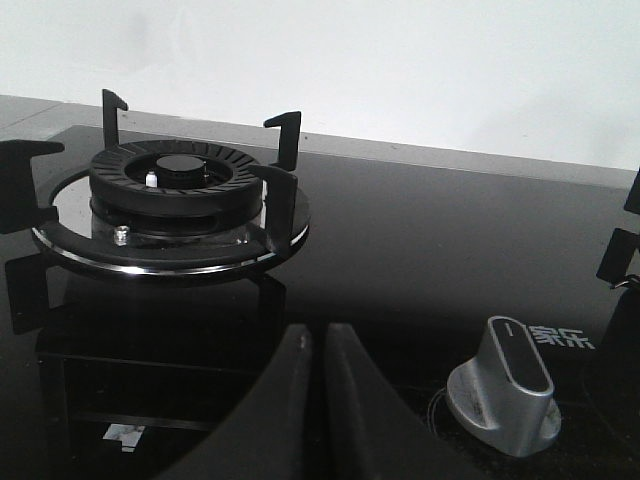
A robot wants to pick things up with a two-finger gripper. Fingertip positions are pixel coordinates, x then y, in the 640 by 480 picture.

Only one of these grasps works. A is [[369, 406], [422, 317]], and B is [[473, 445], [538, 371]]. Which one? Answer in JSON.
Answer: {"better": "B", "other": "misses"}

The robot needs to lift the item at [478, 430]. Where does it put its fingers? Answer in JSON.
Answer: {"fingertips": [[421, 365], [582, 434]]}

